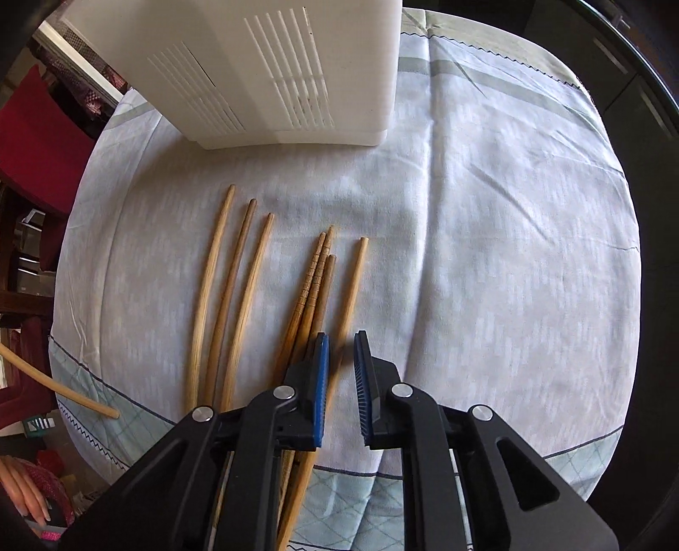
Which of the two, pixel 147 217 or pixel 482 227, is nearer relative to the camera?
pixel 482 227

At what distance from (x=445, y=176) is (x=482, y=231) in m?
0.038

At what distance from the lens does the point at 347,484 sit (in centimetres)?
11.7

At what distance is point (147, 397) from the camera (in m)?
0.139

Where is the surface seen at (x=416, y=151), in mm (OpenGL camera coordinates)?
(47, 76, -137)

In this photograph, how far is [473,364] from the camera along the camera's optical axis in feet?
0.390

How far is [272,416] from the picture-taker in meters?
0.064

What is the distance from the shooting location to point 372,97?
9.7 centimetres

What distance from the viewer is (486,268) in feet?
0.407

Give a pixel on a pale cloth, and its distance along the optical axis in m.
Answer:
(509,237), 0.124 m

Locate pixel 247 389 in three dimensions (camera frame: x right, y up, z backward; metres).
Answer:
(-0.050, -0.061, -0.131)

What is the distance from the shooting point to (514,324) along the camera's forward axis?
0.119m

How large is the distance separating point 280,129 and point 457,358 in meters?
0.159

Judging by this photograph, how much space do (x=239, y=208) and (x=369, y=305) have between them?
0.311 feet

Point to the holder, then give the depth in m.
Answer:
(271, 68), 0.081 m

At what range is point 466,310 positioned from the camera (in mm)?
123

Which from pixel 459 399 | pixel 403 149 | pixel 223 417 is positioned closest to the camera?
pixel 223 417

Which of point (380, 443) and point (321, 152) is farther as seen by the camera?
point (321, 152)

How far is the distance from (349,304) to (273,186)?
82 millimetres
